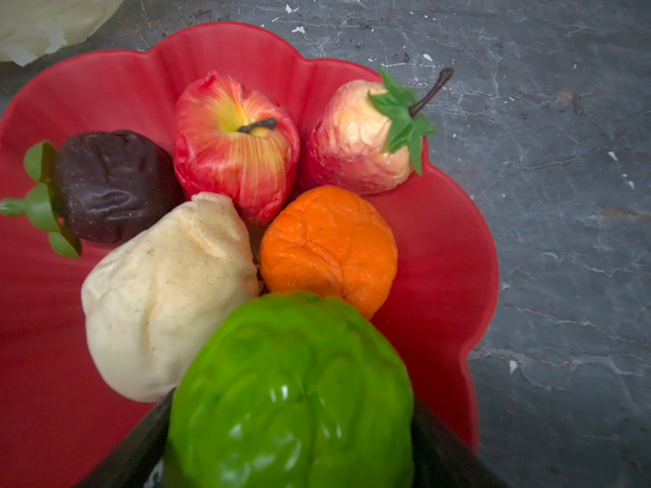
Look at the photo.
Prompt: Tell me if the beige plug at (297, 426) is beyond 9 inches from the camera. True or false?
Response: I don't see a beige plug.

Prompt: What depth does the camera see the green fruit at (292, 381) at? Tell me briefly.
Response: Approximately 2.5 inches.

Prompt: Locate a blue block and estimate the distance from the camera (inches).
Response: I can't find the blue block in this picture.

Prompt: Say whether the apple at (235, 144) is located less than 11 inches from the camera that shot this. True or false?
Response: True.

